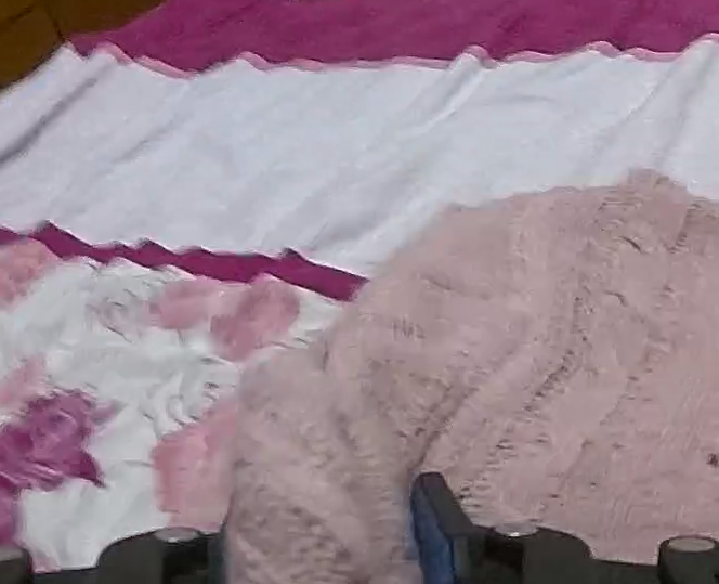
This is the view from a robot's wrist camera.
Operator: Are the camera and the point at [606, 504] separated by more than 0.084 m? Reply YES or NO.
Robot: YES
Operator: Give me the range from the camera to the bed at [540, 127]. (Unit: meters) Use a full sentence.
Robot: From the lens, the bed at [540, 127] is about 0.360 m away.
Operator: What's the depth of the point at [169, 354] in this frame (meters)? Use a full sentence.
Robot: Looking through the camera, the point at [169, 354] is about 0.292 m away.
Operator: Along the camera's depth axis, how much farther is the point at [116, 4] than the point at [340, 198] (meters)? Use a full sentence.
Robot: Subtracting the depth of the point at [340, 198] from that of the point at [116, 4] gives 1.862 m.
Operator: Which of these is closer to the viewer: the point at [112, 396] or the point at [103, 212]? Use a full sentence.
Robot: Of the point at [112, 396] and the point at [103, 212], the one in front from the camera's view is the point at [112, 396].
